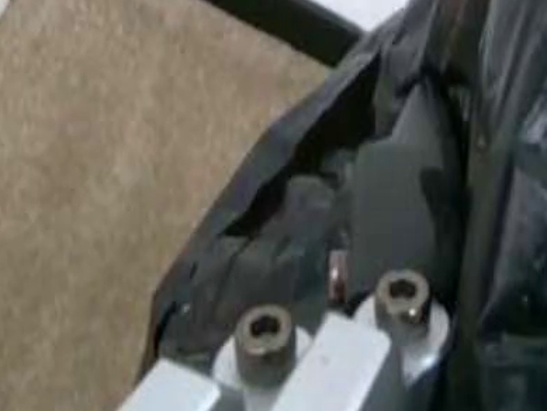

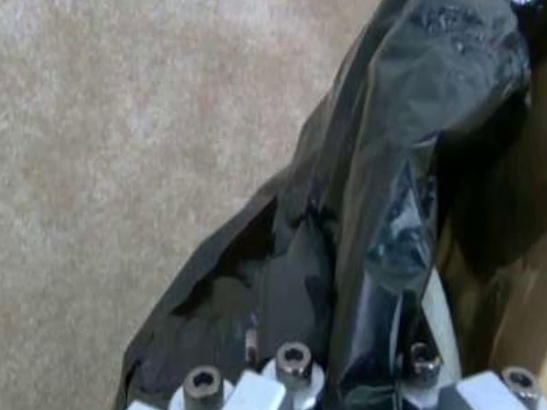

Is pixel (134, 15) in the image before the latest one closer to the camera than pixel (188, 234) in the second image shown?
no
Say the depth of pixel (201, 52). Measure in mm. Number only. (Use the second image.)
622
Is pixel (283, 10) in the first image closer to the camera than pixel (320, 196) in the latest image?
no
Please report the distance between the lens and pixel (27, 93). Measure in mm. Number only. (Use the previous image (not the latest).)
639
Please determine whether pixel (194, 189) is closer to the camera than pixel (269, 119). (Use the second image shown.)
yes
